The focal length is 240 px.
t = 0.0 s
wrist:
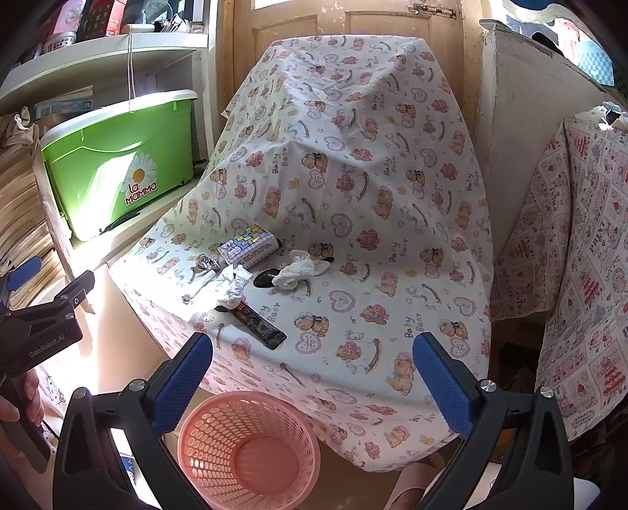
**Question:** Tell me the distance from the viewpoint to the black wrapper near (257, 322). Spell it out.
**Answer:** twenty-five centimetres

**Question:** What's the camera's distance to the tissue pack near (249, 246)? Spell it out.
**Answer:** thirty-two centimetres

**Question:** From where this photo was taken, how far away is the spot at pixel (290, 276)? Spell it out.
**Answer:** twenty-nine centimetres

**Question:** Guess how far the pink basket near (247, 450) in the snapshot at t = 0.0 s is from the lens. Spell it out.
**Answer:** forty-five centimetres

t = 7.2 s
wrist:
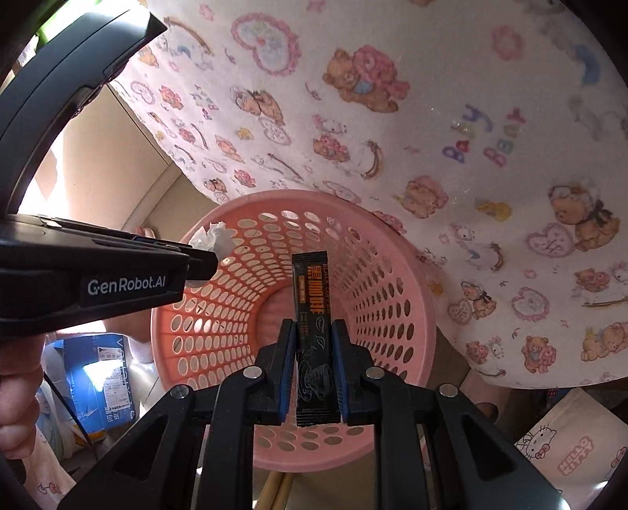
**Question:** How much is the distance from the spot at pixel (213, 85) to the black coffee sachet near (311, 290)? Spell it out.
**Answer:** fourteen centimetres

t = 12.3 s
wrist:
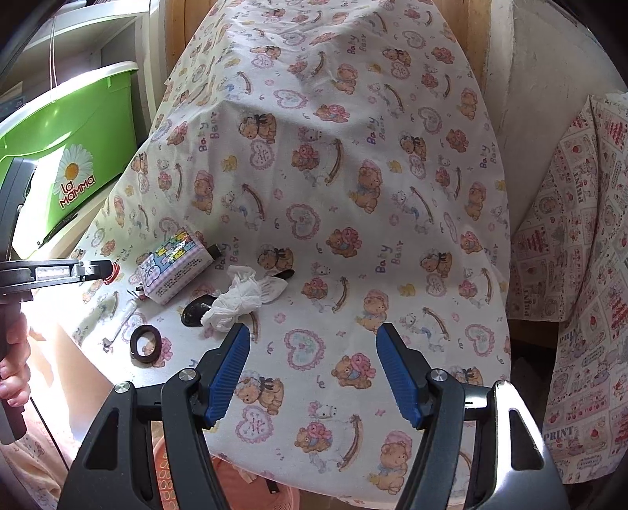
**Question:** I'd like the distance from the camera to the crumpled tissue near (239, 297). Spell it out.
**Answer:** nineteen centimetres

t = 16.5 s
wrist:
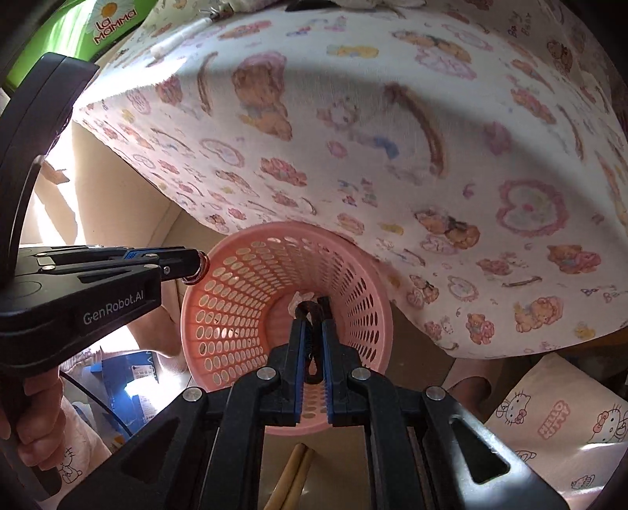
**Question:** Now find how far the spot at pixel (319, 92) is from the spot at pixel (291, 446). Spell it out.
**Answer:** fifty-five centimetres

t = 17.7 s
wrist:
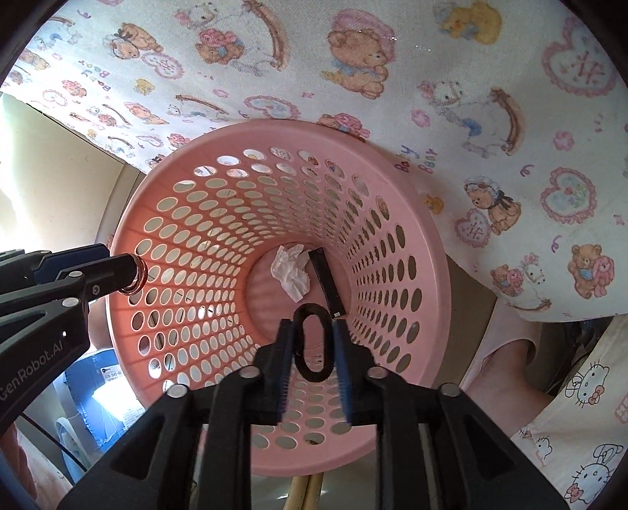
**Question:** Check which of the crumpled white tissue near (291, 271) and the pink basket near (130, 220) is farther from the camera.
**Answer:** the crumpled white tissue

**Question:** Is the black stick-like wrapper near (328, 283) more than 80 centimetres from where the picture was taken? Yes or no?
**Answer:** no

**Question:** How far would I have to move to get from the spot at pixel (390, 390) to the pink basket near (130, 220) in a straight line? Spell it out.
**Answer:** twenty centimetres

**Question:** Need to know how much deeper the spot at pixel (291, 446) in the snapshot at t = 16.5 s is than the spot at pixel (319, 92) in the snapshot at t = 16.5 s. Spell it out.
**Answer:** thirty-three centimetres

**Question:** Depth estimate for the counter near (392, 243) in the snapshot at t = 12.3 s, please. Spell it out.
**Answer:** twenty-two centimetres

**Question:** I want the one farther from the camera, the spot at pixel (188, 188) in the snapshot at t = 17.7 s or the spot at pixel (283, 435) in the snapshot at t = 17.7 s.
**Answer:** the spot at pixel (188, 188) in the snapshot at t = 17.7 s

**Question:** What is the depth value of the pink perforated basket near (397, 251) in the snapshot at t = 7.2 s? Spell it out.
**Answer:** nineteen centimetres

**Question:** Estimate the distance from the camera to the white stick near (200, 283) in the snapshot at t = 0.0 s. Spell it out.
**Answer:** thirty-one centimetres

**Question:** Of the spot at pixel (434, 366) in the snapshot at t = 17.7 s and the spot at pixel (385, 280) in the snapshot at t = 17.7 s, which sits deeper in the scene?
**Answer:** the spot at pixel (385, 280) in the snapshot at t = 17.7 s

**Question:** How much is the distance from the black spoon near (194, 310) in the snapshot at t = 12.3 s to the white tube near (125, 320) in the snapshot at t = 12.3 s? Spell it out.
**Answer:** nine centimetres

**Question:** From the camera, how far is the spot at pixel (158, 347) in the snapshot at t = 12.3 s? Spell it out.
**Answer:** seventeen centimetres

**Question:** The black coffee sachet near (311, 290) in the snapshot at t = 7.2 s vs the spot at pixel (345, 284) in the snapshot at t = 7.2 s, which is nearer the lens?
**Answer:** the black coffee sachet near (311, 290) in the snapshot at t = 7.2 s

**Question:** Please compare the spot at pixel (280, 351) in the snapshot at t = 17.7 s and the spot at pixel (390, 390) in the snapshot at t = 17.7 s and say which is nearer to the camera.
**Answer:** the spot at pixel (390, 390) in the snapshot at t = 17.7 s

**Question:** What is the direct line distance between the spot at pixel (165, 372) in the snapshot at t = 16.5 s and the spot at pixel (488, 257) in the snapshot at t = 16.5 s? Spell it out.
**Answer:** sixty-two centimetres

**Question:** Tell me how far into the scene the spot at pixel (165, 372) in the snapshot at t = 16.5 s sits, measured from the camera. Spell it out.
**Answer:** forty-five centimetres

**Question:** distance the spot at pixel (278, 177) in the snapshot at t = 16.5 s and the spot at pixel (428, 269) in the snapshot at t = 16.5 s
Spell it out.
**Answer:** fourteen centimetres

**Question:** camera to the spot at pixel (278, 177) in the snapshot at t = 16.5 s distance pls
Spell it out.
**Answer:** fifteen centimetres

